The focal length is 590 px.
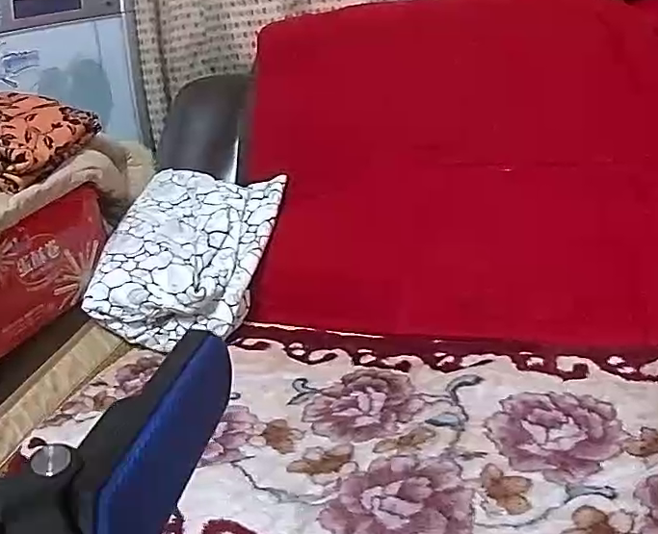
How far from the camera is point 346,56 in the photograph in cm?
94.0

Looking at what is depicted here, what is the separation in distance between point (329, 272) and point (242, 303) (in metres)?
0.15

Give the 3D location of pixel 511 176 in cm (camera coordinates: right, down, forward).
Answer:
(24.8, -12.2, 77.2)

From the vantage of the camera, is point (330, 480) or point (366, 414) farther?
point (366, 414)

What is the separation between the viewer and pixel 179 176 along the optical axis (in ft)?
3.31

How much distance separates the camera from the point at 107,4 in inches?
47.51

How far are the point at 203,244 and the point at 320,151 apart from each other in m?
0.24

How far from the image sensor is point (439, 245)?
799 millimetres

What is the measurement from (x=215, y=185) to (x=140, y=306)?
258 millimetres

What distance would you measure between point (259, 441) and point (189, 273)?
0.29 metres

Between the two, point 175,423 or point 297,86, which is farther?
point 297,86

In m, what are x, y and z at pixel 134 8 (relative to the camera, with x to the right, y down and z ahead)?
(-0.495, -0.587, 1.271)

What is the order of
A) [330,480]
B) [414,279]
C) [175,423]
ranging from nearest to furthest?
1. [175,423]
2. [330,480]
3. [414,279]

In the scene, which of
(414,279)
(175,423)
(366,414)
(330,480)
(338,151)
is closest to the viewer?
(175,423)

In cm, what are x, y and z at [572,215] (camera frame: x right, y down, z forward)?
(31.5, -6.3, 72.0)

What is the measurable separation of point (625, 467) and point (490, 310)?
31.6cm

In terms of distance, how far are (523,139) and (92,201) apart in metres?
0.65

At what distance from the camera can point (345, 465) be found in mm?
552

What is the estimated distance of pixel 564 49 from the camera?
2.486 feet

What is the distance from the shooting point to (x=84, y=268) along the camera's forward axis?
86.6 centimetres

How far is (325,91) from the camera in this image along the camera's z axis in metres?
0.95

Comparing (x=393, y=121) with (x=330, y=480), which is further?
(x=393, y=121)

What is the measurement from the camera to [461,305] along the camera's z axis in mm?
762
